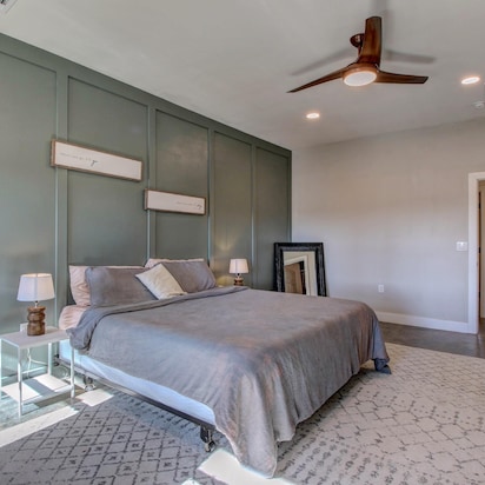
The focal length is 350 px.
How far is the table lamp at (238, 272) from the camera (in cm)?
470.7
